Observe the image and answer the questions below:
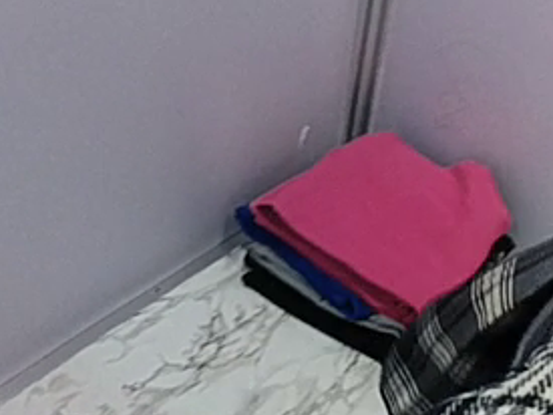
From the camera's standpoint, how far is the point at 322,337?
74.3 cm

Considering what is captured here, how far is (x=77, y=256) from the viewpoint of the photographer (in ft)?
2.27

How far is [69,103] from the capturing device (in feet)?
1.99

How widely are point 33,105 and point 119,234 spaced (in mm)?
200

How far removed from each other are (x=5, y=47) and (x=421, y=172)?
55.5 centimetres

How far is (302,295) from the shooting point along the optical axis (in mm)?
776

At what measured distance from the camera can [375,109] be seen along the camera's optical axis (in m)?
1.00

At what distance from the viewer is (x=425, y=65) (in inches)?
35.75

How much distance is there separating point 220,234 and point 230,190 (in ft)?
0.20

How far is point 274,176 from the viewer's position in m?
0.92

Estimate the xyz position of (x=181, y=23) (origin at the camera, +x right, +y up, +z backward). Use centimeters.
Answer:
(-9.9, 18.3, -66.8)

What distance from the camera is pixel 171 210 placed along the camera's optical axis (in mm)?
781

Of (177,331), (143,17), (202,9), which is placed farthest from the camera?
(177,331)

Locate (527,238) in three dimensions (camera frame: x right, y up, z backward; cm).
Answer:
(34.8, -4.4, -89.7)

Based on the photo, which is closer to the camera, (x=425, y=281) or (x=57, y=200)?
(x=57, y=200)

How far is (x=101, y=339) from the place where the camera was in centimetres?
72.2

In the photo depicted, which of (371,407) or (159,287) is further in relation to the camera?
(159,287)

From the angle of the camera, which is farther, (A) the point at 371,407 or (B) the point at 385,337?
(B) the point at 385,337

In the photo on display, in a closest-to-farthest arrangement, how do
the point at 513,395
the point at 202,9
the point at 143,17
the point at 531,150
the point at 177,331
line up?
1. the point at 513,395
2. the point at 143,17
3. the point at 202,9
4. the point at 177,331
5. the point at 531,150

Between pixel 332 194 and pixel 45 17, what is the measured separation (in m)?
0.41

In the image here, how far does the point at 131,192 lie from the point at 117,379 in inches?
7.67

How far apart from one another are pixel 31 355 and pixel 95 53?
1.056 ft

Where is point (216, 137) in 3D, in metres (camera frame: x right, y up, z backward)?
(-0.071, 0.080, -0.788)
